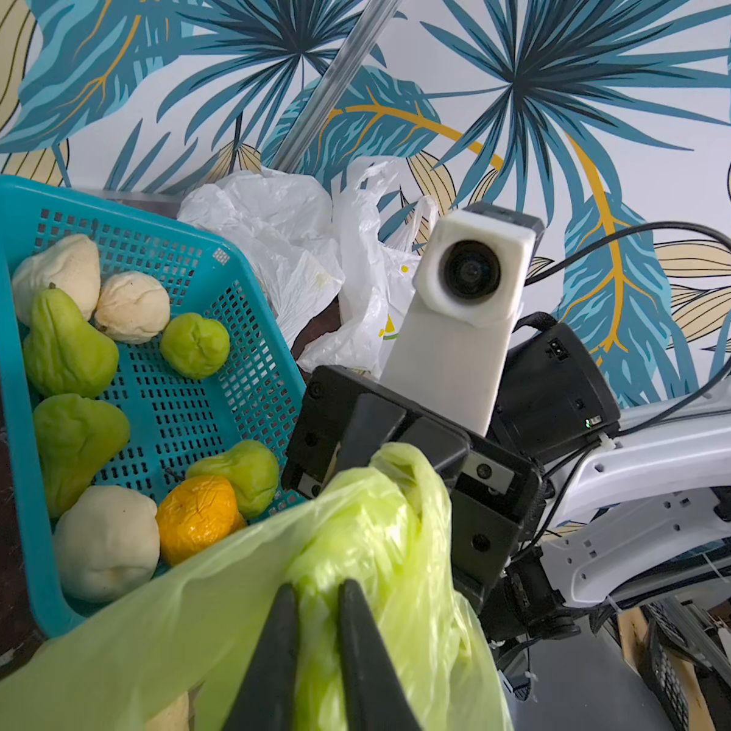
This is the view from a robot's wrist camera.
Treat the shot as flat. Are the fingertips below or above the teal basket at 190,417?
In the shot, the fingertips are below the teal basket at 190,417.
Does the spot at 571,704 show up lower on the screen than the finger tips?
Yes.
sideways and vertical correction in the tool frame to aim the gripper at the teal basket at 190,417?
To center the teal basket at 190,417 on the tool axis, the gripper moves 14.0 centimetres to the left and 16.7 centimetres down.
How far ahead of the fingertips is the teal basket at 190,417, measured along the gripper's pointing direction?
Something like 31.9 centimetres.
